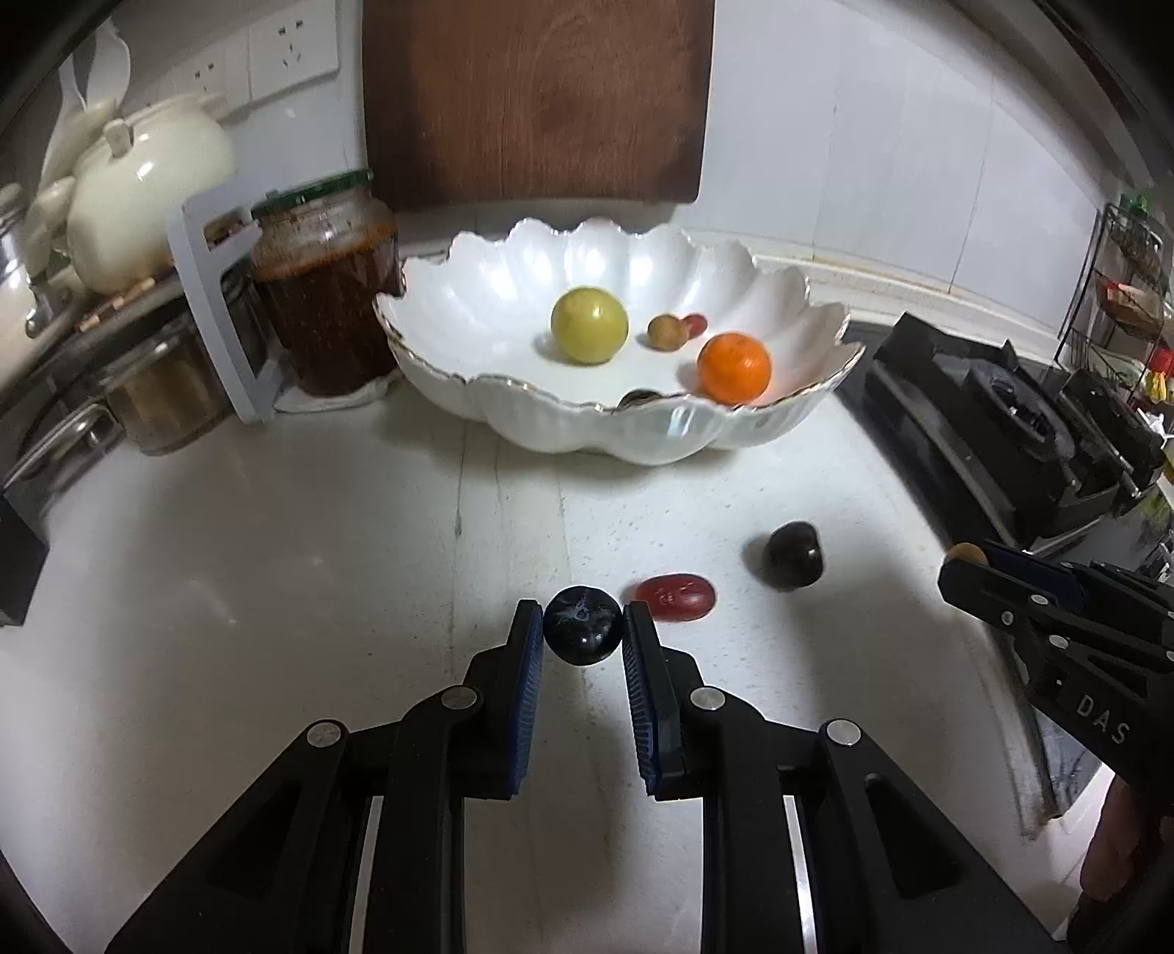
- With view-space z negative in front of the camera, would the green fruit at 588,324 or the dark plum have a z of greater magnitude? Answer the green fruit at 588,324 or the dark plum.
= the green fruit
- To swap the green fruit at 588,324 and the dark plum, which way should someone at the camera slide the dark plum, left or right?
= left
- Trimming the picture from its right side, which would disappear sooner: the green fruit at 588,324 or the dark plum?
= the dark plum
